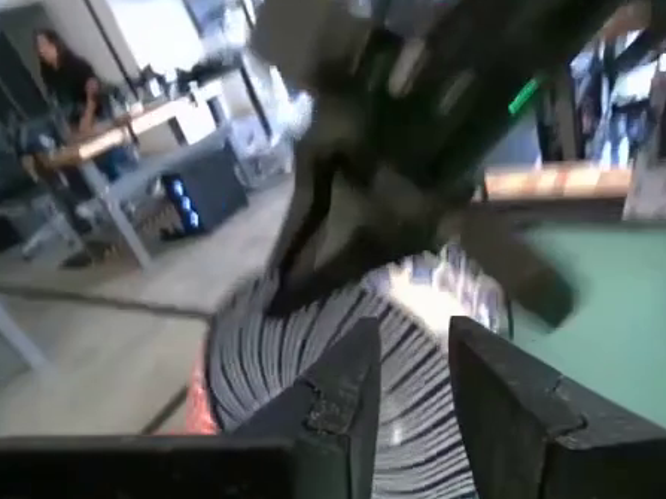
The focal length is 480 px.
depth check: the striped bowl located at column 270, row 355 beyond the surface at column 46, row 253? Write 1 for yes and 0 for no.
Answer: 0
What is the depth value of the surface at column 468, row 166? I need it in m.
Answer: ~0.19 m
Depth check: is the surface at column 252, row 106 in front of the surface at column 380, row 259 from the camera's point of view? Write 1 for yes and 0 for no.
Answer: 0
Between the surface at column 116, row 382 and the surface at column 106, row 148, which is nearer the lens?
Answer: the surface at column 116, row 382
the depth at the surface at column 93, row 395? I need it in m.
Answer: ~2.20 m
Quick check: how far is the striped bowl located at column 270, row 355 from the surface at column 468, row 166? I need it in m.
Answer: ~0.12 m
Taking depth into account, what's the distance between the surface at column 380, row 259 and the surface at column 116, row 382? I need it in m.
Answer: ~2.31 m
How far is the surface at column 252, row 106 located from the surface at column 46, row 253? I need it in m.
Answer: ~2.13 m
